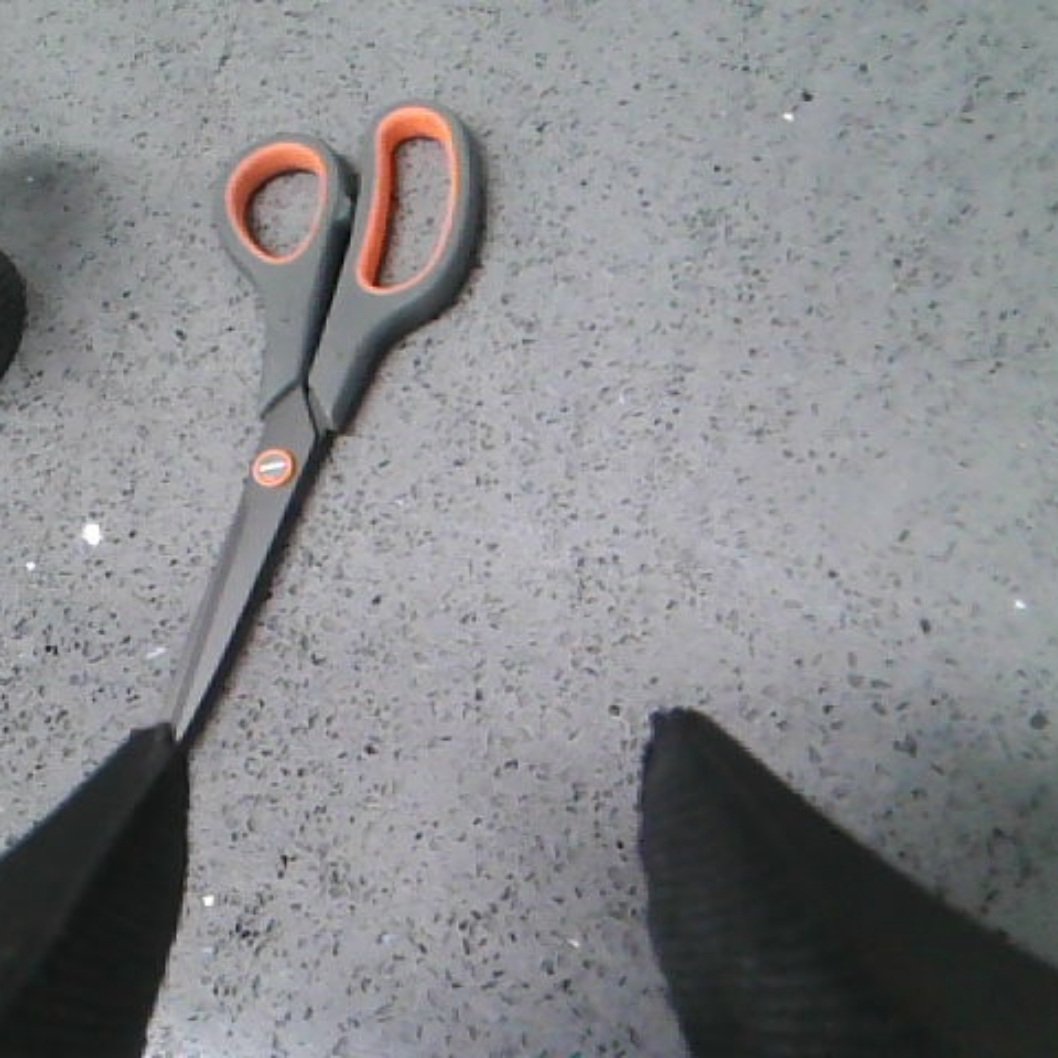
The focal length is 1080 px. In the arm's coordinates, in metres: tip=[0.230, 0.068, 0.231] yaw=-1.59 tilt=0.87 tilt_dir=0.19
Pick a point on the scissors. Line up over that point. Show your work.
Scissors: at (336, 318)
Going straight down, the gripper lands at: (579, 926)
Error right in the image ≈ -0.047 m
Error up in the image ≈ 0.151 m
Image right, in the arm's axes = (cos(yaw), sin(yaw)) = (cos(-1.59), sin(-1.59)) = (-0.019, -1.000)
Image up, in the arm's axes = (-sin(yaw), cos(yaw)) = (1.000, -0.019)
Move = error right × image right + error up × image up = -0.047 × (-0.019, -1.000) + 0.151 × (1.000, -0.019) = (0.152, 0.044) m
Target = tip + move = (0.230, 0.068) + (0.152, 0.044) = (0.382, 0.112) m
Length of the move = √(0.152² + 0.044²) = 0.158 m
Lined up already (within 0.02 m)? 0.158 ≥ 0.02, so no
